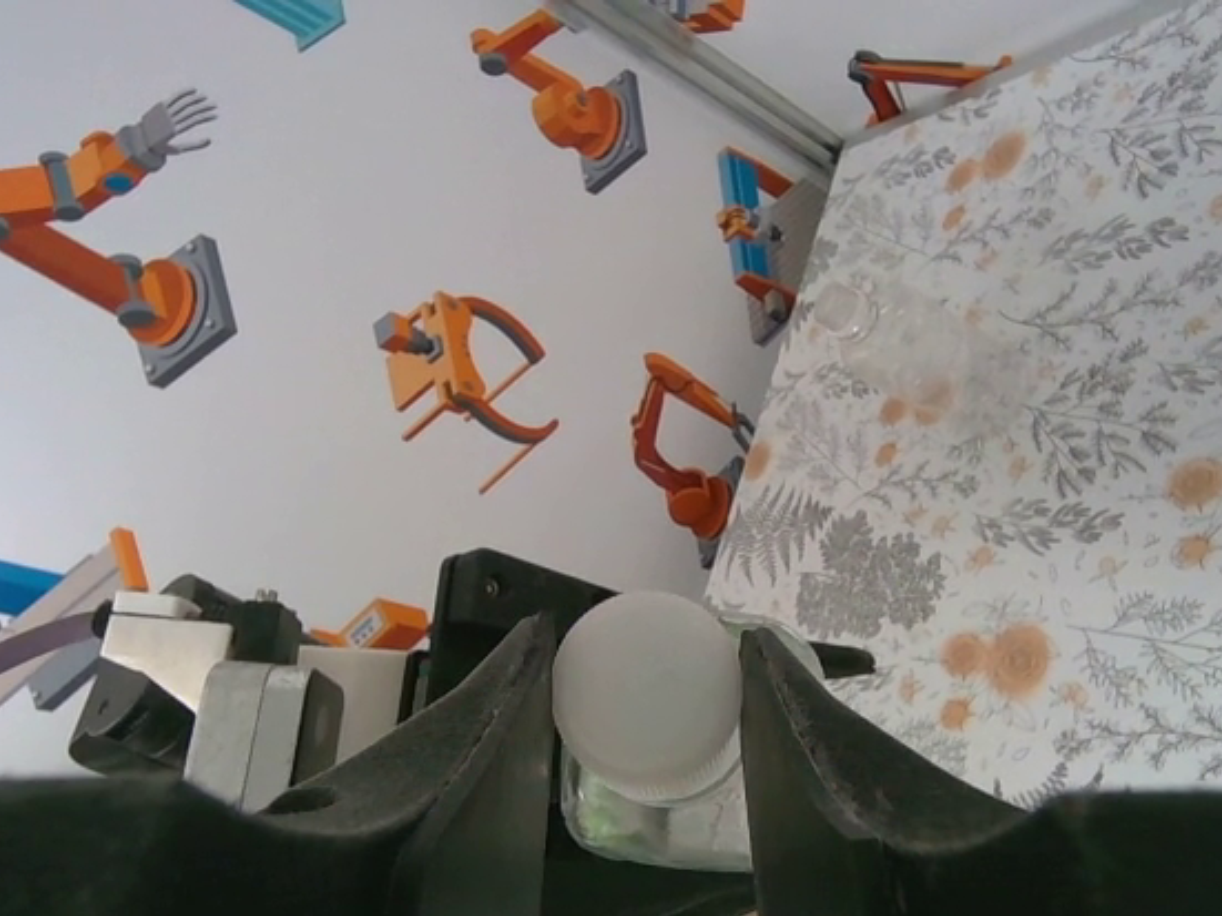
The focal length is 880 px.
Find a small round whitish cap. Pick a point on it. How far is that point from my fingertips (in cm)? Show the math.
Where the fingertips would meet: at (650, 641), depth ≈ 14.9 cm
Small round whitish cap: at (648, 664), depth ≈ 14.1 cm
Forward = object depth - fingertip depth = 14.1 - 14.9 = -0.8 cm
Right of the fingertips ≈ 0.0 cm
Down from the fingertips ≈ 0.3 cm
Straight-line distance = sqrt(forward^2 + right^2 + down^2) = sqrt((-0.8)^2 + 0.0^2 + 0.3^2) = 0.9 cm
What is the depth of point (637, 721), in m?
0.14
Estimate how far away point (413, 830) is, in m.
0.06
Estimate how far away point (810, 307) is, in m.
0.85
